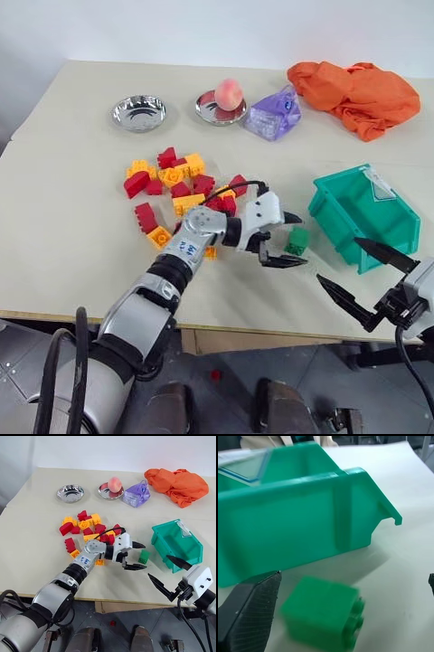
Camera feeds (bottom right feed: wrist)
Question: Am I right that the block at (322, 615) is wider than 100 mm? Answer yes or no.
Answer: no

Question: What distance is the block at (322, 615) from the camera at?
Answer: Roughly 129 mm from the viewpoint.

